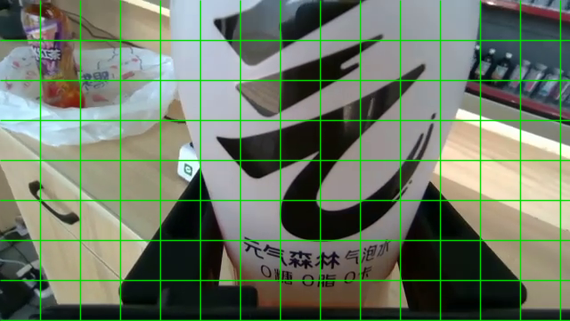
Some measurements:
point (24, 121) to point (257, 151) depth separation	0.34 m
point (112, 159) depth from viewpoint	0.46 m
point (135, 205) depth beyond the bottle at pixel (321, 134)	0.34 m
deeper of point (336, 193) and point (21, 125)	Point (21, 125)
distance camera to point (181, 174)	0.44 m
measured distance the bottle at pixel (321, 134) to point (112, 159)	0.49 m
